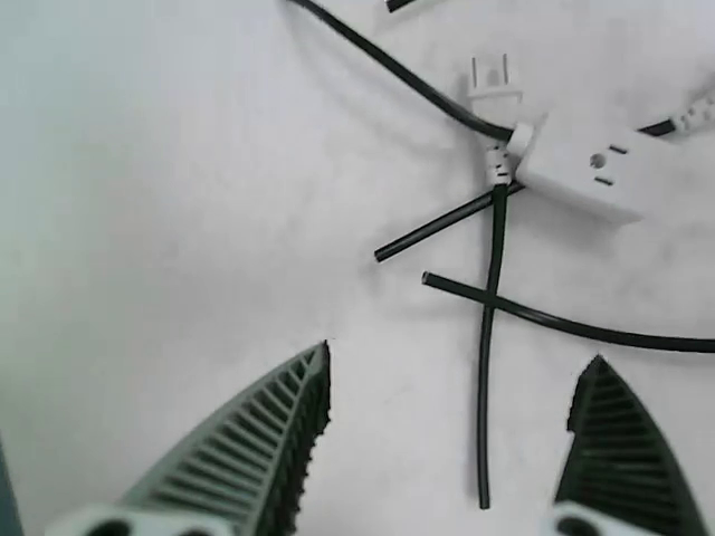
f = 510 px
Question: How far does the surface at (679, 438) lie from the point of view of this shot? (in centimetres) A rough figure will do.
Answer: 19 centimetres.

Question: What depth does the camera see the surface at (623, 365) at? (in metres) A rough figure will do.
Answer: 0.19 metres.

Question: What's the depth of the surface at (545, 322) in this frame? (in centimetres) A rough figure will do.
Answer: 19 centimetres.

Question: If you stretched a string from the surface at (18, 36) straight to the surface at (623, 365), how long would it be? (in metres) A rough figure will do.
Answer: 0.28 metres.

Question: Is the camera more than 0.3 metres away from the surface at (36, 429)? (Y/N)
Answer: N.

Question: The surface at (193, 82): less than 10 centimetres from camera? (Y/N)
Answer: N.

